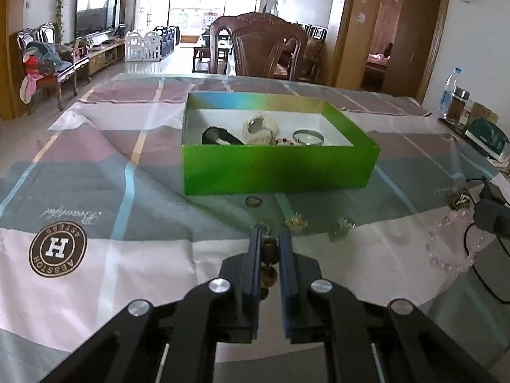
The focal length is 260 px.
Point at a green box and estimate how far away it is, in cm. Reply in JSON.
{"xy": [212, 168], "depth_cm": 30.5}
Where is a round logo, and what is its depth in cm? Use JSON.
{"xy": [59, 247], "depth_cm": 20.9}
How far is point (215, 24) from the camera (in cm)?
101.1
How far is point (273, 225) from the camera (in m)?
0.30
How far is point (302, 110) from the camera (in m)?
0.52
